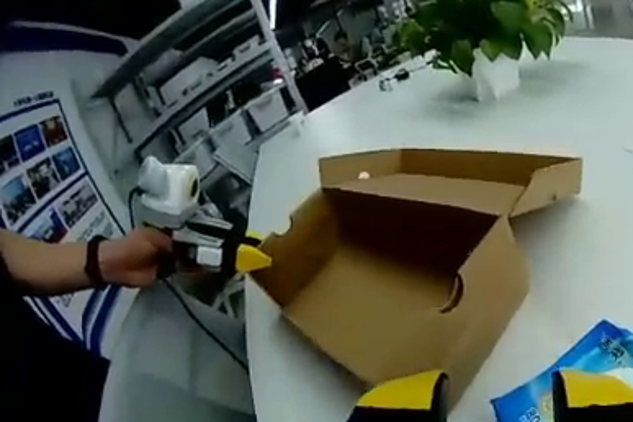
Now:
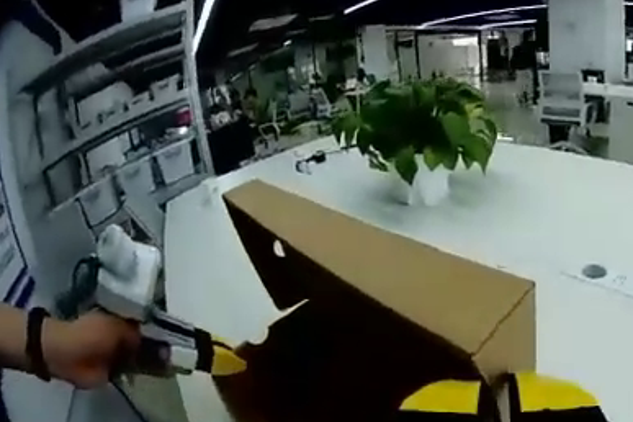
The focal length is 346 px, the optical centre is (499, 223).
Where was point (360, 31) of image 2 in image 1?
out of view
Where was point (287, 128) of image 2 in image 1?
[385, 61]
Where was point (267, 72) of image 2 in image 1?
[356, 14]
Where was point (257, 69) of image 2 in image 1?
[345, 13]
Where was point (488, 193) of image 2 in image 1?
[560, 82]
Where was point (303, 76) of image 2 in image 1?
[394, 11]
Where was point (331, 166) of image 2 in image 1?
[413, 80]
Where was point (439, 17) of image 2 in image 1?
out of view
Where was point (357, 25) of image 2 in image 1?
out of view
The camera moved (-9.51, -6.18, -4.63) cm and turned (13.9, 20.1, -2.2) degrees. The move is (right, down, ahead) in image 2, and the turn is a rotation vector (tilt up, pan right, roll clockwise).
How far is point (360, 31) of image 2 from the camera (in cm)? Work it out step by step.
In image 1: out of view, so can't triangulate
Depth: about 523.7 cm
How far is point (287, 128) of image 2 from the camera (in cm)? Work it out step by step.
In image 1: (385, 61)
Lens distortion: too large to triangulate
Depth: about 466.0 cm
